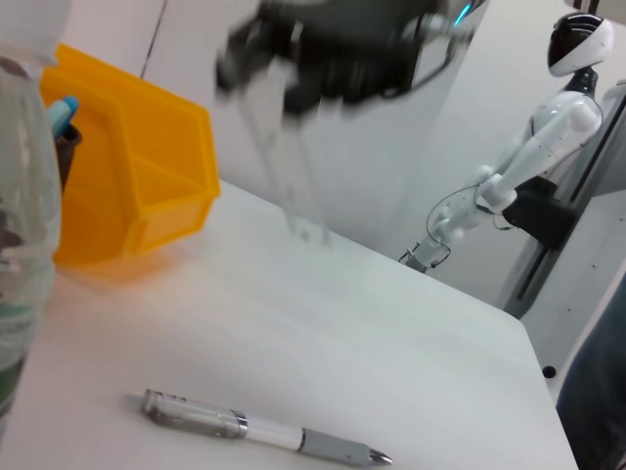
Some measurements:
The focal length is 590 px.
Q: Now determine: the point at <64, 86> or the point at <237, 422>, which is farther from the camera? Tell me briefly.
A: The more distant is the point at <64, 86>.
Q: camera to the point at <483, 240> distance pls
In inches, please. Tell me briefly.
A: Maybe 91.6 inches.
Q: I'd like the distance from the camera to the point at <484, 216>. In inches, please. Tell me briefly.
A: I'd estimate 72.8 inches.
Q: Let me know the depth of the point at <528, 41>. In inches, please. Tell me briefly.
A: Roughly 87.8 inches from the viewpoint.
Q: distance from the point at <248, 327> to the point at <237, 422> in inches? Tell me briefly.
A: approx 5.1 inches
